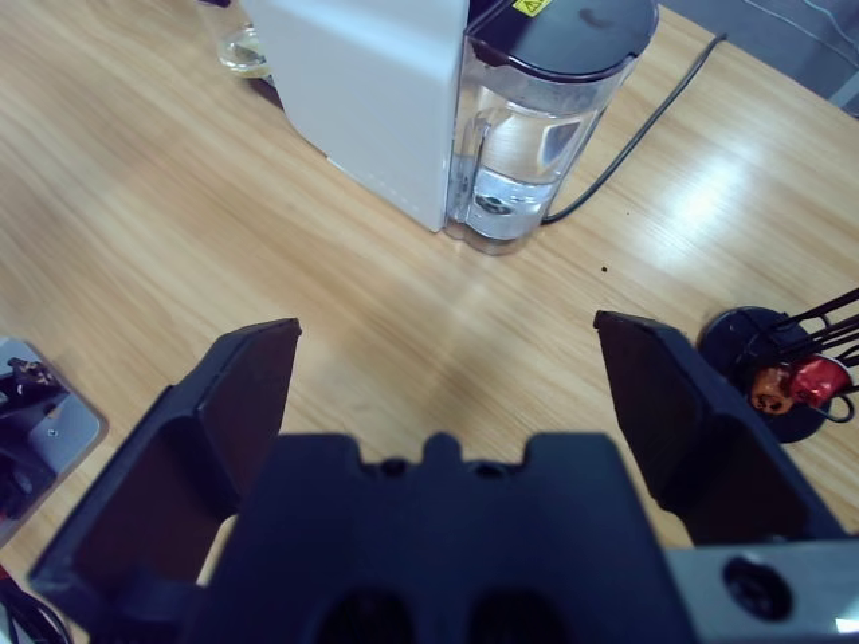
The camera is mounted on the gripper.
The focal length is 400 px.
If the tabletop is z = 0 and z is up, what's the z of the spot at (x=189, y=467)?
Approx. 218 mm.
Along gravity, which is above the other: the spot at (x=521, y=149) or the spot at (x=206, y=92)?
The spot at (x=521, y=149).
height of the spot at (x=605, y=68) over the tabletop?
Approx. 166 mm.
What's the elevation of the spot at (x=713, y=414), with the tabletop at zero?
Approx. 228 mm.
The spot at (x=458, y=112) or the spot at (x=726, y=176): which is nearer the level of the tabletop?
The spot at (x=726, y=176).
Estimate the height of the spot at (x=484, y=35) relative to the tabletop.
Approx. 166 mm.
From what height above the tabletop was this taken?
Approx. 297 mm.
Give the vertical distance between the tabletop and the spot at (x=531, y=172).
Approx. 97 mm.
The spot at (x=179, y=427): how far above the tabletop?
Approx. 223 mm.
